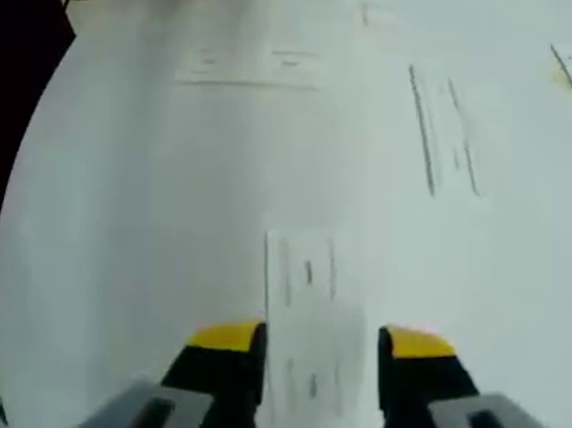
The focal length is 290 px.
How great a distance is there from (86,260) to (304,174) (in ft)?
0.481

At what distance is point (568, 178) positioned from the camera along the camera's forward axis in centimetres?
15.4

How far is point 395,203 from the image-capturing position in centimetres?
15.6

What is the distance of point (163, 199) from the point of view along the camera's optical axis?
161 millimetres

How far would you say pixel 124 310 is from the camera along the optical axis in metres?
0.142

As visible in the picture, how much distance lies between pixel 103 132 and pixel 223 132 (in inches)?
3.80

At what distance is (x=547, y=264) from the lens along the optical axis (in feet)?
0.455

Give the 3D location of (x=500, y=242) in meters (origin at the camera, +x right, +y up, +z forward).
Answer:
(0.131, -0.021, 0.146)

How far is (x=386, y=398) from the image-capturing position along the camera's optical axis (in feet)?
0.252

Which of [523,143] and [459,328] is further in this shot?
[523,143]

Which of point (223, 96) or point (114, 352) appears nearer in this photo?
point (114, 352)

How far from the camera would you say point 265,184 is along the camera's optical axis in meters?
0.162

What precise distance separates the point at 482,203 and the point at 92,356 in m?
0.258

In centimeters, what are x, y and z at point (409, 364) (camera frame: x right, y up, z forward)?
(3.8, -4.9, 7.9)

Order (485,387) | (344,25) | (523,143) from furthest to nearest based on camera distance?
1. (344,25)
2. (523,143)
3. (485,387)

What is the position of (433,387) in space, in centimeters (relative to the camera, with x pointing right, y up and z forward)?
(4.0, -5.1, 6.5)

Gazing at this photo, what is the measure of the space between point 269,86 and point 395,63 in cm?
9.6

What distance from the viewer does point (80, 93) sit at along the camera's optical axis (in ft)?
0.638

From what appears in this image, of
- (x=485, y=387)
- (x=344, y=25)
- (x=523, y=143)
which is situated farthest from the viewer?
(x=344, y=25)

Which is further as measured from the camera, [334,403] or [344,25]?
[344,25]

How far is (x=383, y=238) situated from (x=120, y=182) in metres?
0.163

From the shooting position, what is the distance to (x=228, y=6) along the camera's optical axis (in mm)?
213

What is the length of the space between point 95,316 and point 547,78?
16.92 inches
